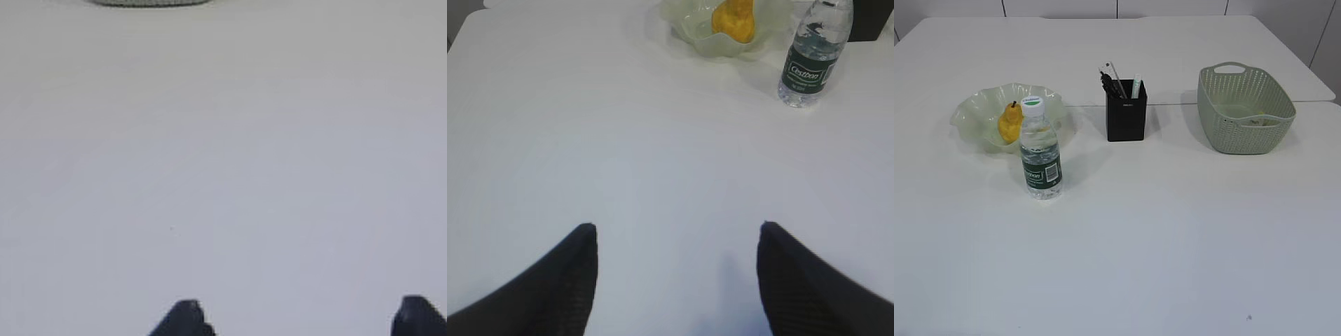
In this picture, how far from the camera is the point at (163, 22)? I'd estimate 55.2 centimetres.
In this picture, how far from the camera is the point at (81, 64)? I'd estimate 51.8 centimetres.
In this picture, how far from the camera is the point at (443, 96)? I'd estimate 48.1 centimetres.
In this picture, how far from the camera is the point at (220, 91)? I'd estimate 49.4 centimetres.
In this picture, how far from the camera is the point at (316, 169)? I'd estimate 43.9 centimetres.
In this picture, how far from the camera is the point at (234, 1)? I'd estimate 56.9 centimetres.
